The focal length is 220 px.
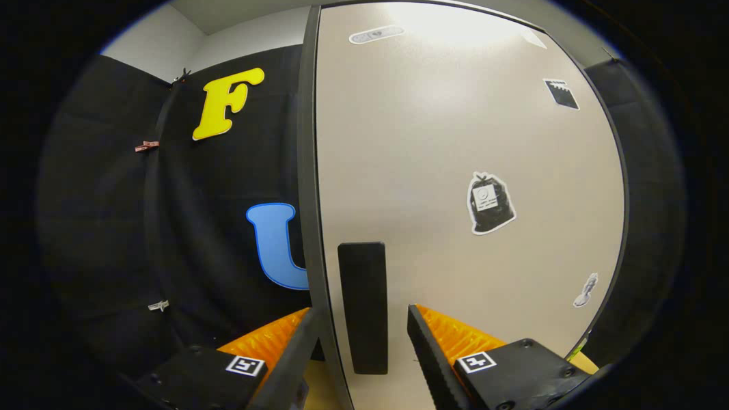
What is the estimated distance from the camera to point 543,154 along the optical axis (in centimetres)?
15.2

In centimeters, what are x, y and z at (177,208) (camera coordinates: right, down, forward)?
(-66.1, 0.3, 59.3)

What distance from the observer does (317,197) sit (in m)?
0.173

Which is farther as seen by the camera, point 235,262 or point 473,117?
point 235,262

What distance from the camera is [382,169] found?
0.168 metres

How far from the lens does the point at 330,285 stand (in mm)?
172

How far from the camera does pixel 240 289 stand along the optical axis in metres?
0.604

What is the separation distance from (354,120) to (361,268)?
134mm

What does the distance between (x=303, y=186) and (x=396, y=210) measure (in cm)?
7.8

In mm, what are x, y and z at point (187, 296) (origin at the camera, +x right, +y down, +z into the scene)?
(-661, 380, 571)

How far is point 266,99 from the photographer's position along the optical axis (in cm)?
64.9

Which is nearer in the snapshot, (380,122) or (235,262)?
(380,122)

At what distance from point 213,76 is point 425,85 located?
1000mm

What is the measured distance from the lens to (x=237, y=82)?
0.646 meters

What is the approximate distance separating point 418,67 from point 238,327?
923 millimetres

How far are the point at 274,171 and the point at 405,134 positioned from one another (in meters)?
0.561

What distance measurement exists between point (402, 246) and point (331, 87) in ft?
0.544

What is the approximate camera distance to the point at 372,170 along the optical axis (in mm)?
169

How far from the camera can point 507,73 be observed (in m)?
0.153

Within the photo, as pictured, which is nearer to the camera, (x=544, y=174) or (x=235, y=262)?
(x=544, y=174)

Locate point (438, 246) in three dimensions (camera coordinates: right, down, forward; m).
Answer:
(0.058, 0.036, 0.164)
